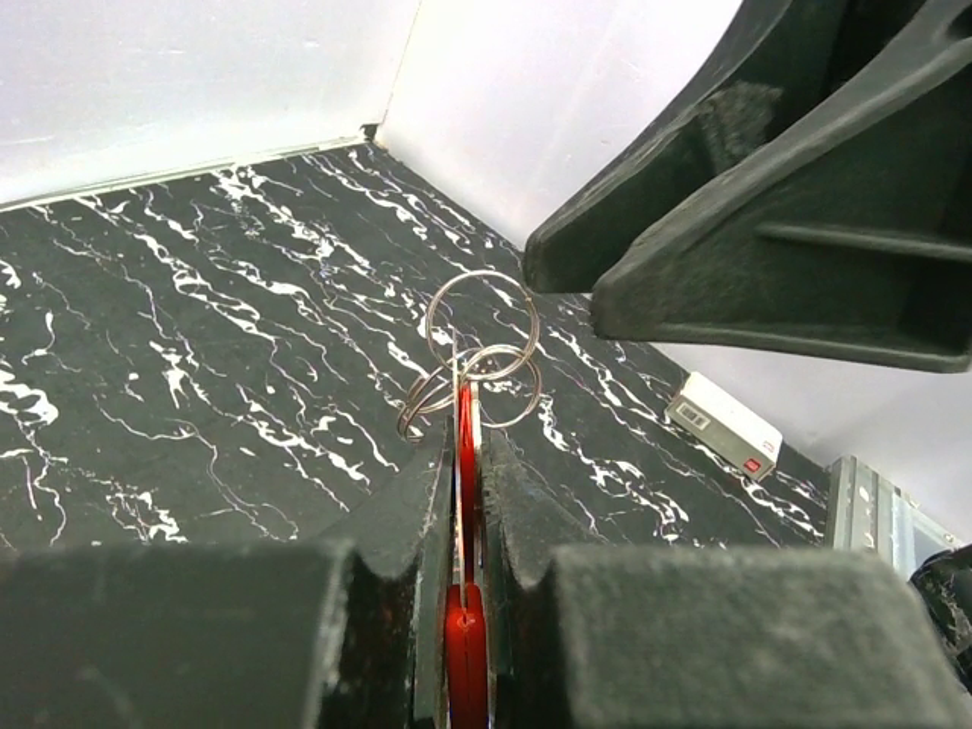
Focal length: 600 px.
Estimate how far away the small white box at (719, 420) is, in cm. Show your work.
Physical span ≈ 11.4 cm
Edges: (680, 392), (775, 462)
Span in pixels = √((775 - 680)² + (462 - 392)²) = 118 px
Depth = focal length × physical span / span in pixels = 600 × 11.4 / 118 = 58.0 cm
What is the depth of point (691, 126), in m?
0.140
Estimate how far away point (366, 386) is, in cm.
48.5
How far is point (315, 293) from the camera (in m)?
0.539
